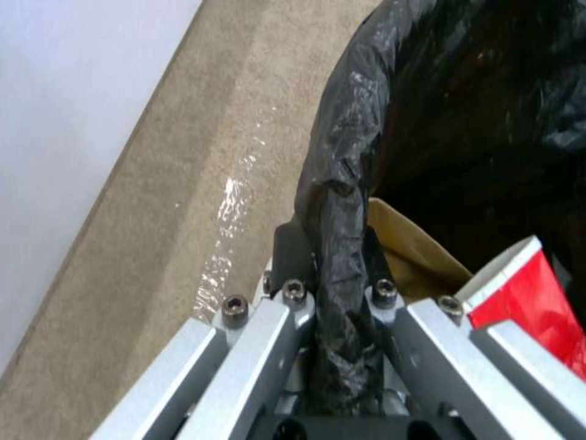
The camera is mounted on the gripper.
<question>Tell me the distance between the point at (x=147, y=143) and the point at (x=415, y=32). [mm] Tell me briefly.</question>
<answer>Looks like 528 mm.</answer>
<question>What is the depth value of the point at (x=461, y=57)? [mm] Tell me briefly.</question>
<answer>It's about 160 mm away.</answer>
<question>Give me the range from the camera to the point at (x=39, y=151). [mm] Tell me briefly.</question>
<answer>376 mm from the camera.</answer>
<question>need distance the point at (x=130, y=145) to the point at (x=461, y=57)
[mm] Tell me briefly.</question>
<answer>About 547 mm apart.</answer>
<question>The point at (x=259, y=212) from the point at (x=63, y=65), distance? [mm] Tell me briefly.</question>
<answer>~310 mm</answer>
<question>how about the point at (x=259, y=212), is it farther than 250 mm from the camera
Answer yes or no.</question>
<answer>Yes</answer>
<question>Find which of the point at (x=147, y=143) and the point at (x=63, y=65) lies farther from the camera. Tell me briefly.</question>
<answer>The point at (x=147, y=143) is the farther one.</answer>
